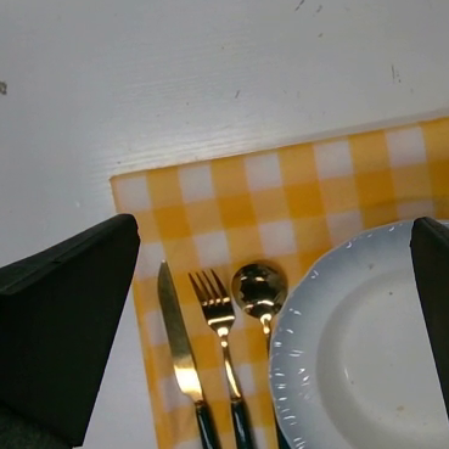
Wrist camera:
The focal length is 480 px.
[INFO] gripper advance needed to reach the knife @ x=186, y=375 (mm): 30
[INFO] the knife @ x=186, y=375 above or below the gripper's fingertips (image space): below
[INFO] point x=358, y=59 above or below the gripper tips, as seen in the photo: above
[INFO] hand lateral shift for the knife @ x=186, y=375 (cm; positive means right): -7.4
